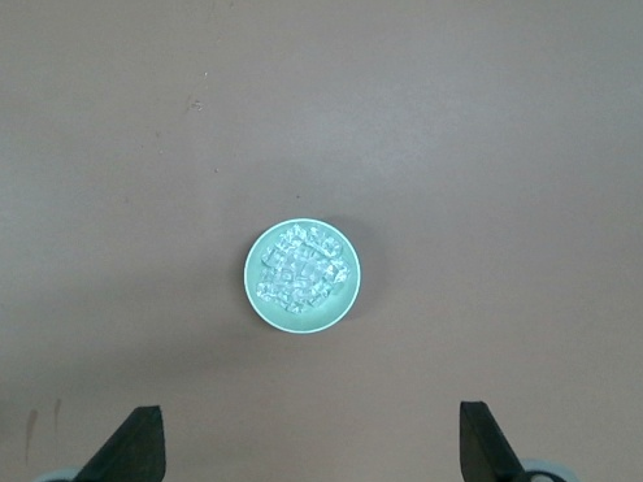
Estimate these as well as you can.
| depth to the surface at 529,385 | 65.9 cm |
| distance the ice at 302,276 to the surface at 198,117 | 23.0 cm |
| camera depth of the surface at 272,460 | 65.8 cm |
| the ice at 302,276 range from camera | 61.2 cm |
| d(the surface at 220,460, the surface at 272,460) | 6.6 cm |
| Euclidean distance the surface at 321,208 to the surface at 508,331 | 29.4 cm |
